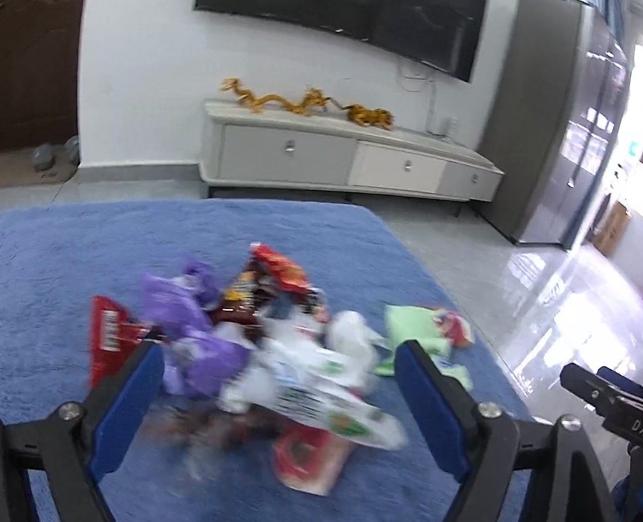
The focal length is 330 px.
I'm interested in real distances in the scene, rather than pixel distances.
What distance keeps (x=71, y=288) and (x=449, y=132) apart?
210.9cm

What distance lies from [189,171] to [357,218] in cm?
122.7

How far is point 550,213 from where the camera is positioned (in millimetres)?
1850

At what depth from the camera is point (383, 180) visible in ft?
5.130

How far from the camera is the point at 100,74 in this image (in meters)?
0.968

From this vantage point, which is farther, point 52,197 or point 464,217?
point 464,217

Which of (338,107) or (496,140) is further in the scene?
(496,140)

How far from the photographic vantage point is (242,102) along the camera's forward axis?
1.254 m

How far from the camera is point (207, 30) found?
104.8cm

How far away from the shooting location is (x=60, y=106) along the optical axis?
1.325 meters

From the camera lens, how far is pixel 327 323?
0.891 ft

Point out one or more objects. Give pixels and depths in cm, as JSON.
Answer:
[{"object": "wrappers", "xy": [263, 363], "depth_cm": 17.1}]

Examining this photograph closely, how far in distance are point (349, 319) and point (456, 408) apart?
181 mm

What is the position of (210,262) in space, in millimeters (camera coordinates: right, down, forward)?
(-111, 2, 310)

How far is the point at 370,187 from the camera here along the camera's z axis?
1.560 m

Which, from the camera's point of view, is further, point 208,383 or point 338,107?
point 338,107

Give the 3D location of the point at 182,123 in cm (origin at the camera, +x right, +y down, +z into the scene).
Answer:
(-61.0, -62.2, 126.6)

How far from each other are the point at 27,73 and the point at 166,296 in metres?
2.187
